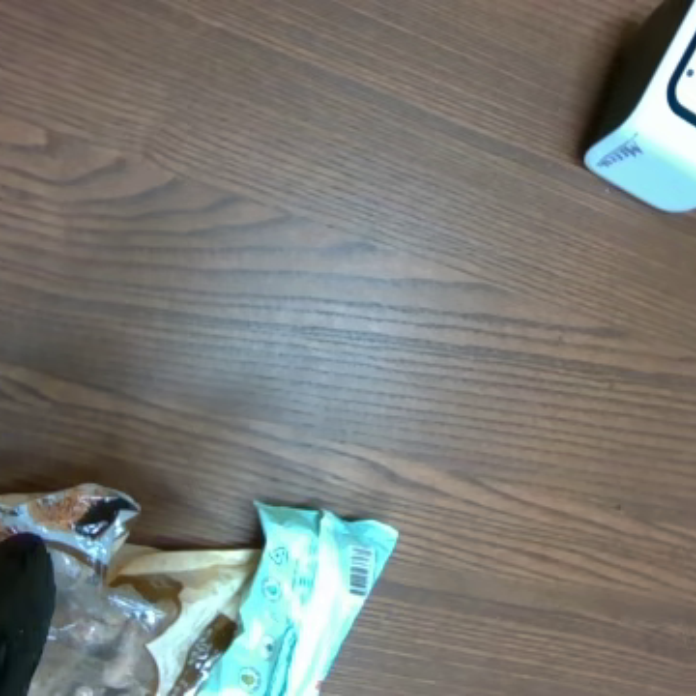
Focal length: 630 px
Measured only along the gripper's pointing direction, how far away from the fingertips is the pale green packet (cm)? Answer in a sentence. -> The axial distance from the jaws to the pale green packet is 17.4 cm.
left or right of the jaws: the pale green packet
Answer in a sentence. -> The lateral correction needed for the pale green packet is to the left.
